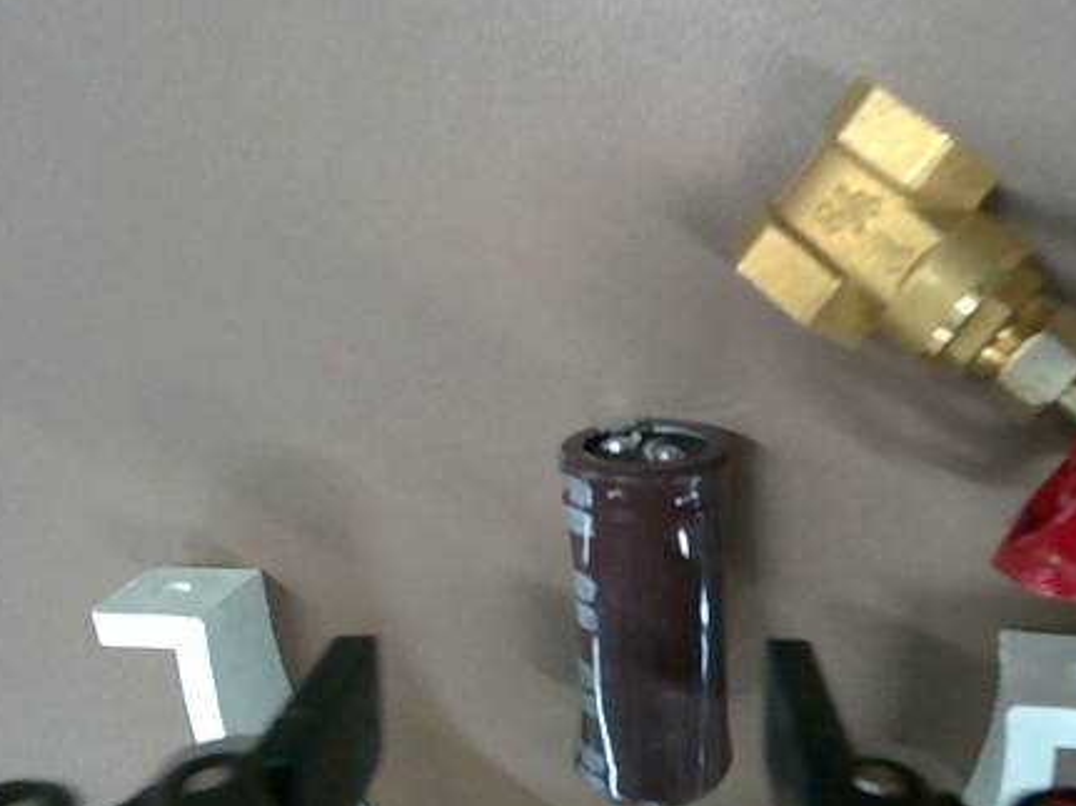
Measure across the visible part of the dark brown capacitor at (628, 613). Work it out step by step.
Physical span ~ 2.4 cm
Edges: (577, 613), (722, 613)
Span in pixels = 722 - 577 = 145 px
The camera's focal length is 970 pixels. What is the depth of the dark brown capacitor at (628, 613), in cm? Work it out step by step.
Depth = focal length * physical span / span in pixels = 970 * 2.4 / 145 = 16.1 cm
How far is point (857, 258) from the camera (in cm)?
14.1
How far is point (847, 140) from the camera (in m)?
0.140
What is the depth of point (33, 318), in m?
0.210
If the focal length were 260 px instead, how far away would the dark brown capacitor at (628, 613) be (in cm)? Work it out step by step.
Depth = focal length * physical span / span in pixels = 260 * 2.4 / 145 = 4.3 cm
